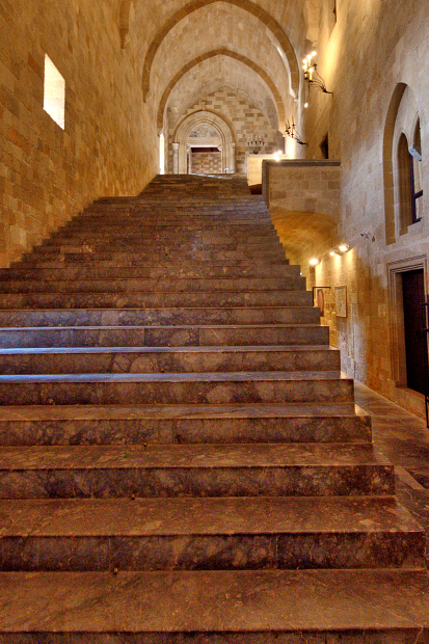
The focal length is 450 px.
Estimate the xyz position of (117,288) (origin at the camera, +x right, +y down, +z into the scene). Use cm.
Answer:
(-106, -40, 497)

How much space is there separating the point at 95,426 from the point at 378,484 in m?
1.64

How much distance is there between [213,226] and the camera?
22.7 ft

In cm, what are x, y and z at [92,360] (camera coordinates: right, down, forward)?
(-91, 27, 346)

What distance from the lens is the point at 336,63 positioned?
974 centimetres

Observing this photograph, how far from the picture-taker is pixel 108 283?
500 centimetres

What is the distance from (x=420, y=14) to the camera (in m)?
5.10

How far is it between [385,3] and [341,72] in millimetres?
3084

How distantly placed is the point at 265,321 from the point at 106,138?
26.3 feet

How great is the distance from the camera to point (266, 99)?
21.9m

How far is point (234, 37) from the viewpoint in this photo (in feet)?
58.7

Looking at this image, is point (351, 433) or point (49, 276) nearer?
point (351, 433)

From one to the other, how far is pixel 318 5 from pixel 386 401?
1074cm

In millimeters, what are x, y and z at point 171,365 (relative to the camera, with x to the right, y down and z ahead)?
(-322, 308, 3502)

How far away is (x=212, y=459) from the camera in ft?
8.47

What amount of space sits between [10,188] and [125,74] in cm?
824

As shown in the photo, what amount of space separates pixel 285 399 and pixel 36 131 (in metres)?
5.62

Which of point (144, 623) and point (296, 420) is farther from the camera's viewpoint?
point (296, 420)

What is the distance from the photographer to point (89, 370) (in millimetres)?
3476

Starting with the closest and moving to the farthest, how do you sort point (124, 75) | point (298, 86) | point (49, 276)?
1. point (49, 276)
2. point (124, 75)
3. point (298, 86)

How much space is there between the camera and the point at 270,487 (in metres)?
2.51

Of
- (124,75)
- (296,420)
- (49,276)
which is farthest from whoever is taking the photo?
(124,75)

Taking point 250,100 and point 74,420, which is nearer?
point 74,420
